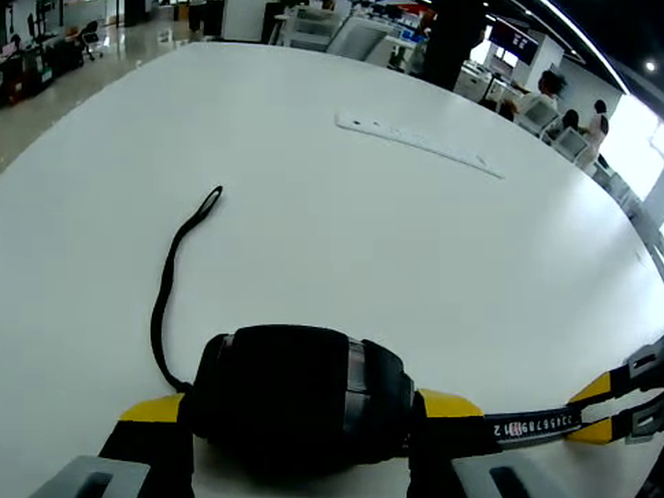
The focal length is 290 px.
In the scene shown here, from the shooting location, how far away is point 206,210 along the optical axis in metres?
0.22

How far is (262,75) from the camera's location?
0.49m

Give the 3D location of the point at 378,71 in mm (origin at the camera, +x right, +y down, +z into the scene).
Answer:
(146, -521, 734)

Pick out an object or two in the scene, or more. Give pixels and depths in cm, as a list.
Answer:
- black tape measure case (296, 393): 7.6 cm

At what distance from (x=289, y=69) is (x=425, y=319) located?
0.59 metres

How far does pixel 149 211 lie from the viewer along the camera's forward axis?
208 mm

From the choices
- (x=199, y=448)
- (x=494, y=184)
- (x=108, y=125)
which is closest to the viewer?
(x=199, y=448)

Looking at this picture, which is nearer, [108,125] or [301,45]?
[108,125]

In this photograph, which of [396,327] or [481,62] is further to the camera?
[481,62]

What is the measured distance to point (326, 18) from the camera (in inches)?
87.46

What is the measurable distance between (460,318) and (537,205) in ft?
1.18

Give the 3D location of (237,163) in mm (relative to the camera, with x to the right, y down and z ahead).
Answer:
(-95, -88, 275)

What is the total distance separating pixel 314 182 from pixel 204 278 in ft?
0.48

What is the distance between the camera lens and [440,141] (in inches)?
17.81

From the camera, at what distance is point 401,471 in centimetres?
13.0

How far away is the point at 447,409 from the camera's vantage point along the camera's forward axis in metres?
0.08

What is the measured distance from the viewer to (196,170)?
254 mm

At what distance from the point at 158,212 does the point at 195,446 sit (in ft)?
0.60
